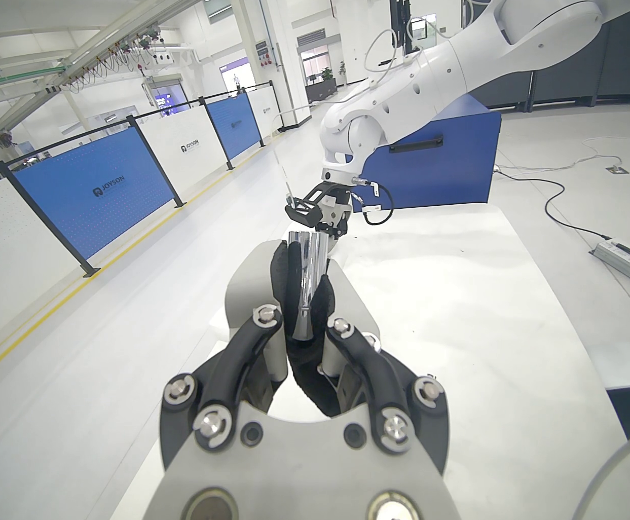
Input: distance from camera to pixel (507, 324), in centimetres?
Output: Around 37.5 centimetres.
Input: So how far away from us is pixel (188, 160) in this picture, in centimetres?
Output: About 352.5 centimetres.
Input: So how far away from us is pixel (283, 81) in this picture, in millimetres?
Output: I'd estimate 5430 millimetres.
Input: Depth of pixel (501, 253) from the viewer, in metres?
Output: I'd estimate 0.498 metres.
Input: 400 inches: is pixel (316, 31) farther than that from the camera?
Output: no
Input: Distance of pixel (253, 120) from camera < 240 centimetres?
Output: no
